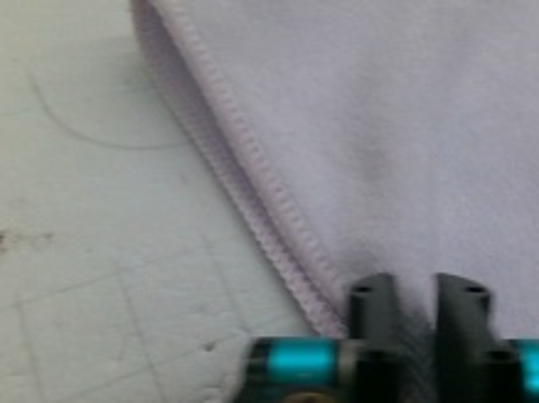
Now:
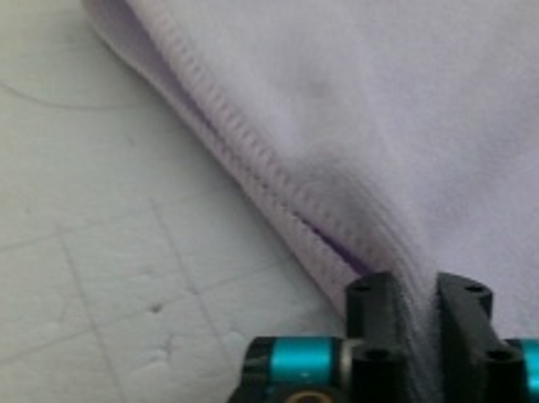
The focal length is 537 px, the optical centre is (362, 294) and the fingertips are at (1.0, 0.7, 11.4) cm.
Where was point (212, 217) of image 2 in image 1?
[262, 254]
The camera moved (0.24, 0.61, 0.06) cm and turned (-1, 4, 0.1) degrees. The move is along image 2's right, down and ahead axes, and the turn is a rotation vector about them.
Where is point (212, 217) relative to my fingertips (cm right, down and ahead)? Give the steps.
Match in image 1: (262, 254)
Lens distortion: small
Without the rotation = (262, 254) rotated by (1, -4, -0.1) degrees = (222, 244)
Parallax in y = 244 - 217 = 27 px
Pixels from centre = 244 - 294 = -50 px
Depth = (focal length * move down - pixels from centre * move ahead) / parallax = (537 * 0.61 - (-50) * 0.06) / 27 = (327.57 - (-3)) / 27 = 330.57 / 27 = 12.2 cm
Right of the camera = (x - centre x) * depth / focal length = (212 - 362) * 12.2 / 537 = -3.4 cm
Down from the camera = (y - centre y) * depth / focal length = (217 - 294) * 12.2 / 537 = -1.7 cm
Offset = (right, down, depth) - fingertips = (-3.4, -1.7, 12.2) - (1.0, 0.7, 11.4) = (-4.4, -2.4, 0.8) cm
Would closing now pinch that exact spot? no
